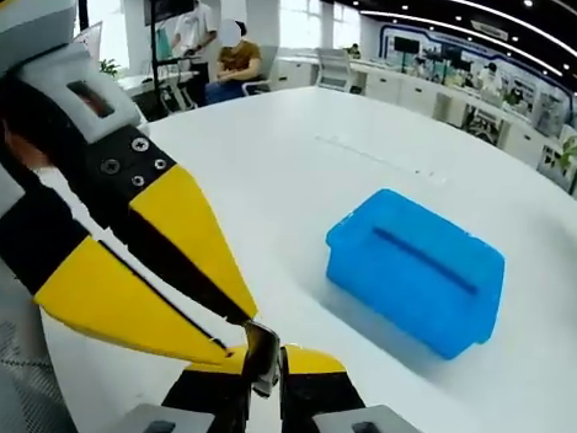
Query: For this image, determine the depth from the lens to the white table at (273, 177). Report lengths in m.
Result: 0.406
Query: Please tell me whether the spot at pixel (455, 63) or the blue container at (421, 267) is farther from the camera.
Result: spot at pixel (455, 63)
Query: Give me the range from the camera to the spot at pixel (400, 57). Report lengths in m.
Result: 3.718
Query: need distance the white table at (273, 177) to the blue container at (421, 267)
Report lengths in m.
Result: 0.255
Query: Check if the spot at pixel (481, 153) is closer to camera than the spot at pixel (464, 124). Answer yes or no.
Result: Yes.
